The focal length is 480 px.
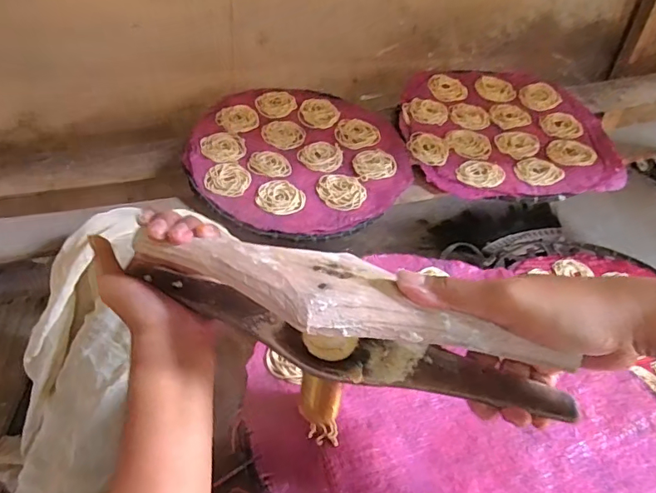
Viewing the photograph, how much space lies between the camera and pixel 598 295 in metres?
0.26

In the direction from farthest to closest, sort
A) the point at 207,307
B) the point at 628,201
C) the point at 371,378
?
the point at 628,201, the point at 207,307, the point at 371,378

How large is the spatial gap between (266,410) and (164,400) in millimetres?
113

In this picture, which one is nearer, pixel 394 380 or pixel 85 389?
pixel 394 380

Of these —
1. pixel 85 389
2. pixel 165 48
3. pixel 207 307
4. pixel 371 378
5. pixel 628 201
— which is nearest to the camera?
pixel 371 378

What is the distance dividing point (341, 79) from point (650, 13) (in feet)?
2.32

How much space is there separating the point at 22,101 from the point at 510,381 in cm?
105.3

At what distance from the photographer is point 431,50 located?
1.10 m

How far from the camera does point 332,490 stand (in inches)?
14.25

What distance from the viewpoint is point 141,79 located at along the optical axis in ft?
3.28

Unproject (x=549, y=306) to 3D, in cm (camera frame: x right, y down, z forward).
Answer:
(11.6, 3.2, 26.2)

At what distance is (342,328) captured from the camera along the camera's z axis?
291 mm

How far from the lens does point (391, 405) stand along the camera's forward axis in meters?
0.43

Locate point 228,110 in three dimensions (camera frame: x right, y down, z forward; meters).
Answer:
(-0.175, -0.237, 0.832)

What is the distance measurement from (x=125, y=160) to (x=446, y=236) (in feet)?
2.70

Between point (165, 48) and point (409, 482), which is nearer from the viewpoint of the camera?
point (409, 482)

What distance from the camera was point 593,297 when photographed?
260 mm

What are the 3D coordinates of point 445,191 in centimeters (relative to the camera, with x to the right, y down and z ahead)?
(18.1, -8.6, 76.9)

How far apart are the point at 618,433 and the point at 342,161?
0.53 meters

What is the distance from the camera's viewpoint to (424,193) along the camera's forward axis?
79.4cm

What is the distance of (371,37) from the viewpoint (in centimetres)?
105.5

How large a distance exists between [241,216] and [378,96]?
0.58 m

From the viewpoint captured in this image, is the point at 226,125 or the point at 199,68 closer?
the point at 226,125
